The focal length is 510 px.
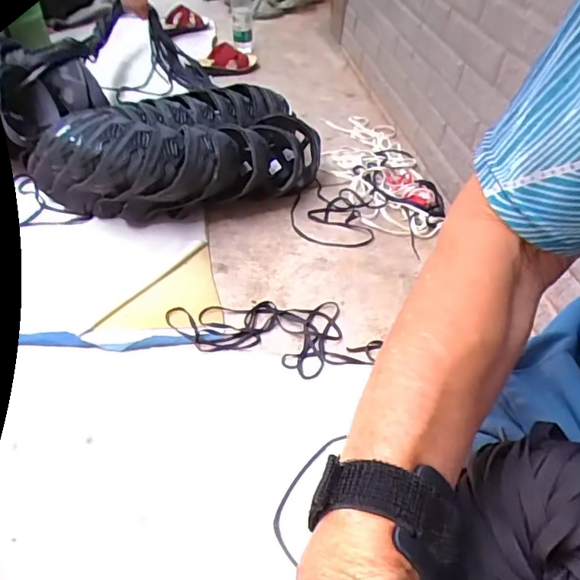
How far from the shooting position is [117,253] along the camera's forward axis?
3.498 ft

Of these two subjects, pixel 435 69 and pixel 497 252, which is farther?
pixel 435 69

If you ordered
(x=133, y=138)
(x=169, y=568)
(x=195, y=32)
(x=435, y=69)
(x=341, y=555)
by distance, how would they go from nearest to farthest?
1. (x=341, y=555)
2. (x=169, y=568)
3. (x=133, y=138)
4. (x=435, y=69)
5. (x=195, y=32)

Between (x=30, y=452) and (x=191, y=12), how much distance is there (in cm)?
192.4

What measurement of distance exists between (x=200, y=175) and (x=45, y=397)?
0.49 m

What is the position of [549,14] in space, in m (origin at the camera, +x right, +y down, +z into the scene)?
(0.420, -0.446, 0.824)

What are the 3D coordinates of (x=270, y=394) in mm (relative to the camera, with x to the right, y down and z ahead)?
(-30, 159, 779)

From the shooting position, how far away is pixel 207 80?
170.5 centimetres

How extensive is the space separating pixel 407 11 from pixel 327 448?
1.26 m

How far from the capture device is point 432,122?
1.25 m

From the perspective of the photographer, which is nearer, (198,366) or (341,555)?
(341,555)

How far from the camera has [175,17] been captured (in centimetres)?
203.3

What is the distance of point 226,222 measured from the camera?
110.7 cm

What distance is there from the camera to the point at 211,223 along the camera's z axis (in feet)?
3.60

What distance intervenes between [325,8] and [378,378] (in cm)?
270.6

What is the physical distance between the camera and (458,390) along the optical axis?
220mm

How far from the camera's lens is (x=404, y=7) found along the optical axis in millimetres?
1445

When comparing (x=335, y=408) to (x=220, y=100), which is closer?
(x=335, y=408)

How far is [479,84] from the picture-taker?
1023 millimetres

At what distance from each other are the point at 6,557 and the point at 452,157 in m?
1.09

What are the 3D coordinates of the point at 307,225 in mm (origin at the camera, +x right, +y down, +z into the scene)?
(37, -140, 1108)

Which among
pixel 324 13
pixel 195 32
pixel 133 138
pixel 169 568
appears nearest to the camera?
pixel 169 568

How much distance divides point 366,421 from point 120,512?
540 millimetres
